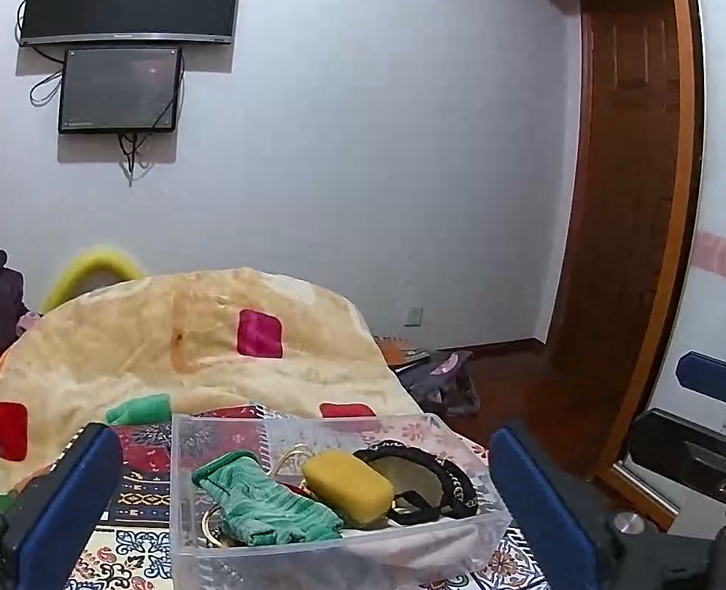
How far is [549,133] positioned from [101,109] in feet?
6.610

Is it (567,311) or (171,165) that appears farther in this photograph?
(567,311)

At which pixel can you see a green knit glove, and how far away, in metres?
(269, 503), 0.288 metres

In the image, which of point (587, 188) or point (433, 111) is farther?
point (587, 188)

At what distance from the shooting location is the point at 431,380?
5.061 feet

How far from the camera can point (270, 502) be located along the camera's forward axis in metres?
0.288

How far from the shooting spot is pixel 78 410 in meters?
0.544

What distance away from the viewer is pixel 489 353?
227.2 cm

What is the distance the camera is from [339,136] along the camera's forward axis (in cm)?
160.1

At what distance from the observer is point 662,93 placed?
1539 mm

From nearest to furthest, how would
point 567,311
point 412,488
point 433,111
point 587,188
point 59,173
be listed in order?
point 412,488
point 59,173
point 433,111
point 587,188
point 567,311

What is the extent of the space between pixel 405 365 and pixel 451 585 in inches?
49.74

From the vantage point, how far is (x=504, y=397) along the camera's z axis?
6.212 feet

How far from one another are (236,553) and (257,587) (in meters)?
0.041

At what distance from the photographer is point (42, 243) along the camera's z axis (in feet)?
4.034

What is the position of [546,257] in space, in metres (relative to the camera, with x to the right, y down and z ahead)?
(1.003, -0.205, 2.290)

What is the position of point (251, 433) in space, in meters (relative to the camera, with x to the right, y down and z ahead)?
(-0.097, 0.123, 0.376)

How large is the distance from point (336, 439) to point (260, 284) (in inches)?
19.58

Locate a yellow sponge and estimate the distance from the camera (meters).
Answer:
(346, 482), 0.296 meters

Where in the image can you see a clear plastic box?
(336, 552)
